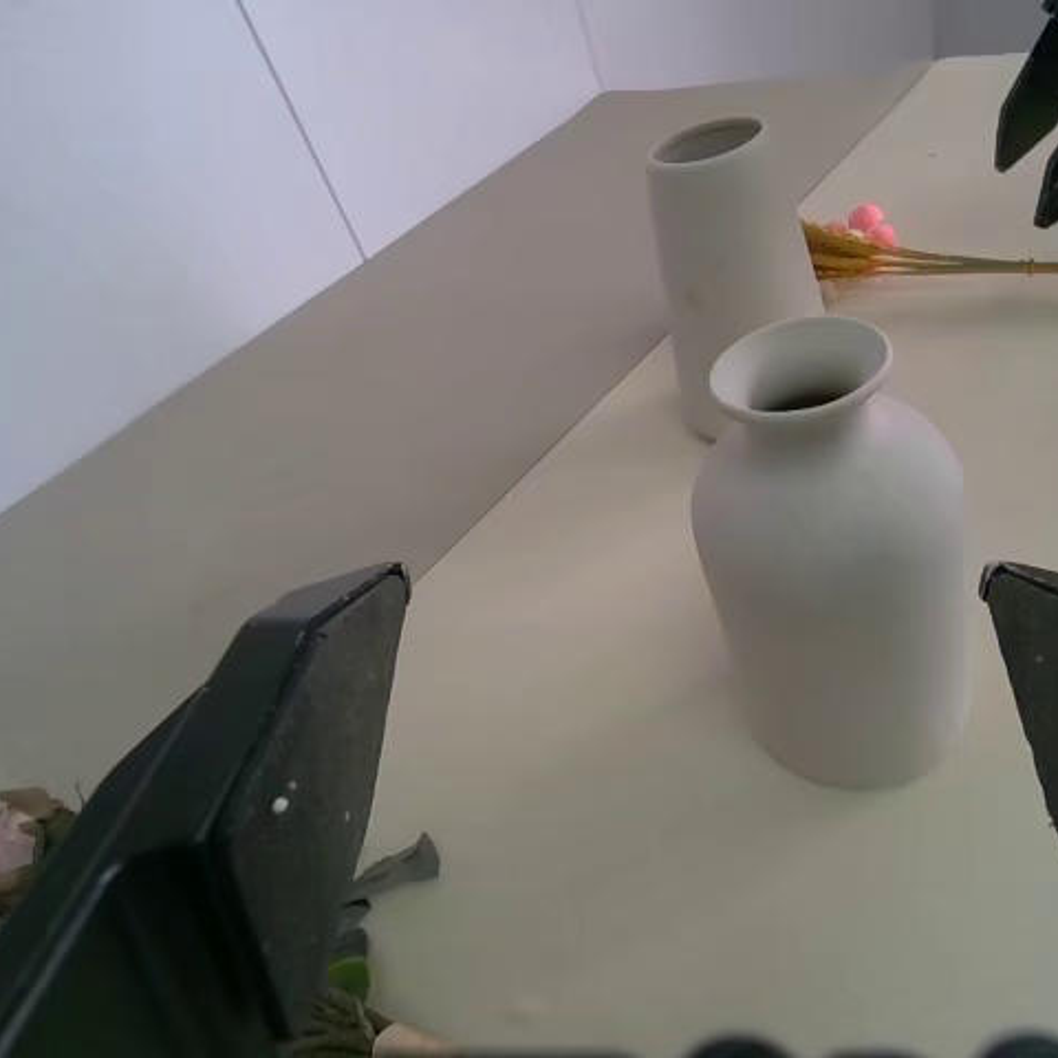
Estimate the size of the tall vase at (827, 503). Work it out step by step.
Physical span: about 14.7 cm
Opposite edges: (812, 321), (851, 786)
Apparent span = sqrt((851 - 812)^2 + (786 - 321)^2) = 467 px
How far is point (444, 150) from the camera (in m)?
0.876
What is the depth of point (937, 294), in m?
0.481
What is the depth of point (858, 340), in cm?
23.2
